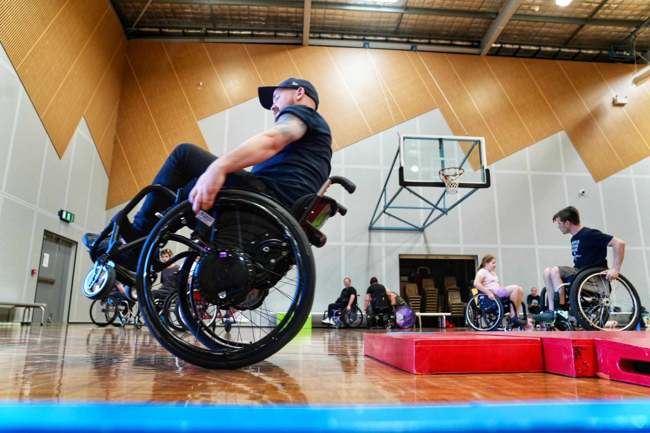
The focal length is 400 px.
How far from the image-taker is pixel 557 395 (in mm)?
757

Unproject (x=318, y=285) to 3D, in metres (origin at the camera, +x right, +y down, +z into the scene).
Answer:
(-0.18, 1.77, 10.23)

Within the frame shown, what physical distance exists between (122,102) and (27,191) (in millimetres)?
4433

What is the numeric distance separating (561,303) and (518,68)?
1046 cm

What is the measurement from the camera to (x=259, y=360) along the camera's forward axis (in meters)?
1.16

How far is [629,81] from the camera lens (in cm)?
1245

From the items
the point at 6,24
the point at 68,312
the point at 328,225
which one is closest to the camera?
the point at 6,24

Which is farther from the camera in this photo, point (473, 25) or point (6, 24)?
point (473, 25)

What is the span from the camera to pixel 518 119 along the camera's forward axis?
11.7 m

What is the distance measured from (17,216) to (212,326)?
7.31 m

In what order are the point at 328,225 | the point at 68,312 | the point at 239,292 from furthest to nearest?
the point at 328,225
the point at 68,312
the point at 239,292

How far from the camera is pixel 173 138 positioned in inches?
411

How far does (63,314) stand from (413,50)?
11.4 metres

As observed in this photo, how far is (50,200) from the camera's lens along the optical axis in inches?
312

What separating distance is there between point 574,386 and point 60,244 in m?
9.79

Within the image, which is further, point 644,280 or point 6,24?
point 644,280

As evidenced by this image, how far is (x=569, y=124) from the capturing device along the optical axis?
11.8 metres

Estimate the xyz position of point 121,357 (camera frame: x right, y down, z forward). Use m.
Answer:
(-0.77, 0.54, 1.53)

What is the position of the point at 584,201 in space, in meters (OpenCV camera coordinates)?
(7.37, -0.44, 11.40)

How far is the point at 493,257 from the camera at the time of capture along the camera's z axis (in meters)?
6.21

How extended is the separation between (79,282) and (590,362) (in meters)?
10.3

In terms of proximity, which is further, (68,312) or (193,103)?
(193,103)

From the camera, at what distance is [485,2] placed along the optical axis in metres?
10.9
